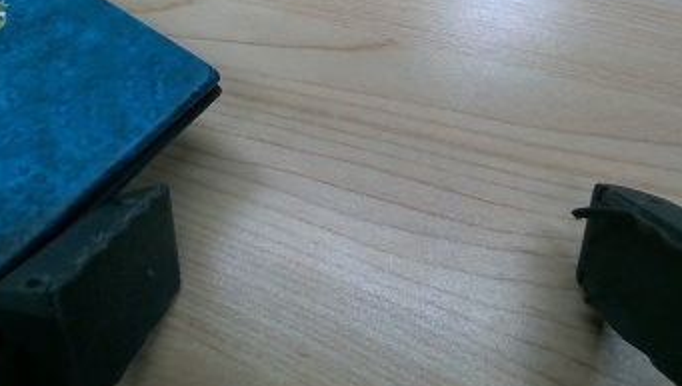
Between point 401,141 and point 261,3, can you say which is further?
point 261,3

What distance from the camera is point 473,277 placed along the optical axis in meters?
0.098

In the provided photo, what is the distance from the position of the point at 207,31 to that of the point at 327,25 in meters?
0.037

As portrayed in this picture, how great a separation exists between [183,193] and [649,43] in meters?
0.139

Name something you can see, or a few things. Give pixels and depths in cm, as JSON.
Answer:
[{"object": "blue book", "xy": [29, 107], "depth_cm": 8.3}]

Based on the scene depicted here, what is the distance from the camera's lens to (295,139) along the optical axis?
113 millimetres

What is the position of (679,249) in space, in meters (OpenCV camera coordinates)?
(0.051, 0.008, 0.065)

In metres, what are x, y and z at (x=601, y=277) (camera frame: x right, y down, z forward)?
(0.048, 0.016, 0.081)

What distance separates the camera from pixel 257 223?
0.340ft

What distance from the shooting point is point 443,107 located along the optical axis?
117mm

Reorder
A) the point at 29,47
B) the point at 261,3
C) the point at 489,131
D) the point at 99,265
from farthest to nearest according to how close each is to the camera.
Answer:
the point at 261,3
the point at 489,131
the point at 29,47
the point at 99,265

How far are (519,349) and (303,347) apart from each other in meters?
0.045

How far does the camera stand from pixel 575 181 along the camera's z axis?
0.352 feet

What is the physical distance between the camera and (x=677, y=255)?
6.6cm

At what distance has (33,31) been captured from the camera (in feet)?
0.301

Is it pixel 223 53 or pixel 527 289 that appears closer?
pixel 527 289

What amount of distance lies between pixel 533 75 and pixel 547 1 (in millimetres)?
32

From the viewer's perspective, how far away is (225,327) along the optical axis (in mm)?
94
